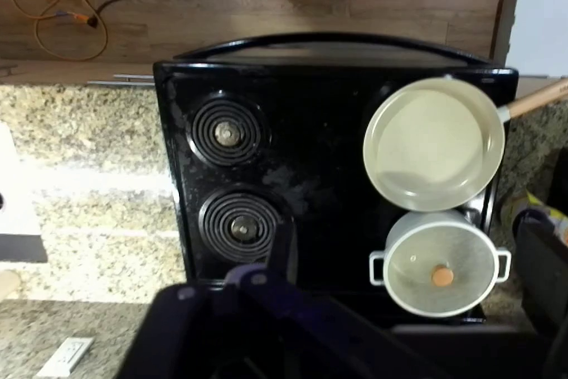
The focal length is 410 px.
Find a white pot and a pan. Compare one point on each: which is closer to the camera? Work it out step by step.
White pot: pixel (435, 240), depth ≈ 90.9 cm
Pan: pixel (435, 135), depth ≈ 75.5 cm
Comparison: 75.5 < 90.9
Closer to the camera: pan
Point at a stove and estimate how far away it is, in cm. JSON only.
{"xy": [266, 106], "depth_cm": 72.0}
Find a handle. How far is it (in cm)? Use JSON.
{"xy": [501, 252], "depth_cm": 90.4}
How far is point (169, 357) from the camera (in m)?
0.085
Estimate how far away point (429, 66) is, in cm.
69.7
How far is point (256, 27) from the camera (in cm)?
125.6
